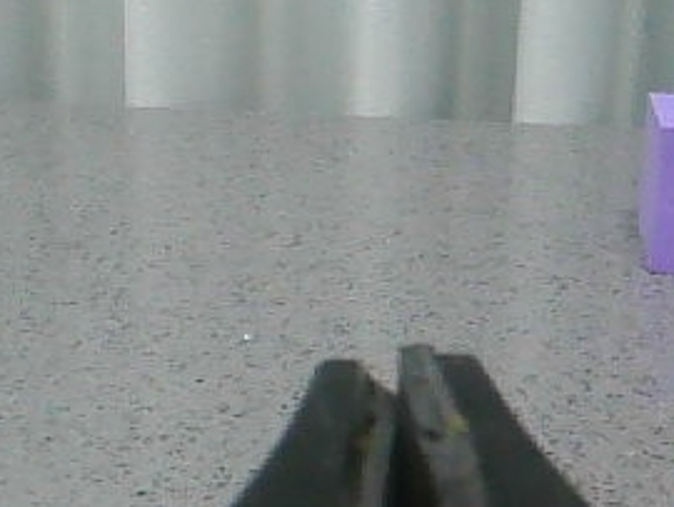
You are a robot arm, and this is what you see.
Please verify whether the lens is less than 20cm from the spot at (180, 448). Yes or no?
no
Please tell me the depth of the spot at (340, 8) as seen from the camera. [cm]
Looks like 71.1cm.
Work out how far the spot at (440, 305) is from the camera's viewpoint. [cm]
Approximately 44.8cm.
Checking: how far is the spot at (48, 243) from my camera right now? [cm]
50.9cm from the camera.
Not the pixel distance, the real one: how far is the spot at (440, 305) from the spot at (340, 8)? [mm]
That's roughly 311mm.
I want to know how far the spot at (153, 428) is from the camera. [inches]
That's 14.3in.
